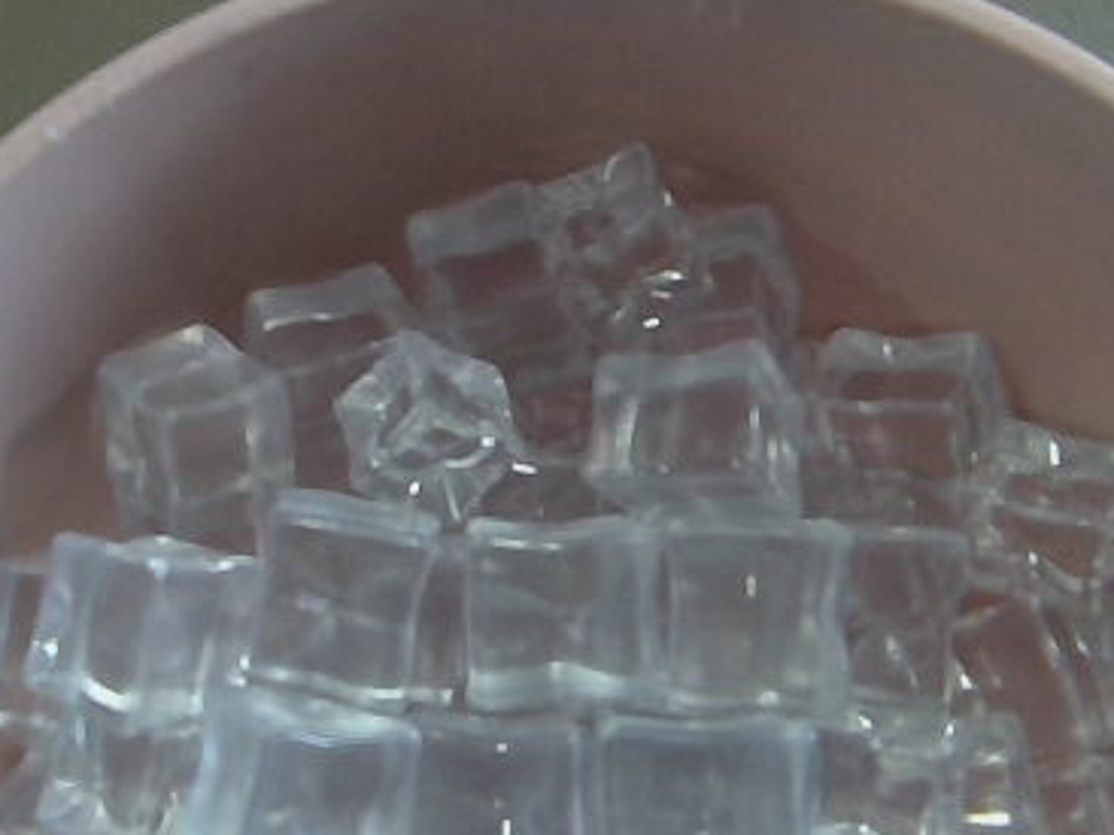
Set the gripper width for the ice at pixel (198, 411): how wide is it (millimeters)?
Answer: 26
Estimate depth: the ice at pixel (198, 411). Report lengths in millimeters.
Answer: 197
